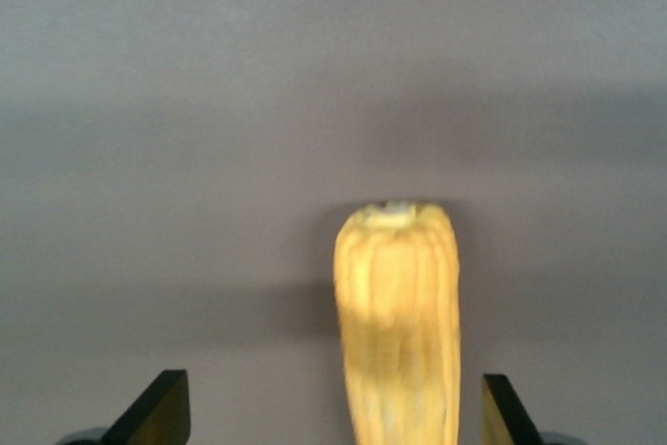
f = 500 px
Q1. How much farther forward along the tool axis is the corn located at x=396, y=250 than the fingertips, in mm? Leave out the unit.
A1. 19

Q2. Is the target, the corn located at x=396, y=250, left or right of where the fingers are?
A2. right

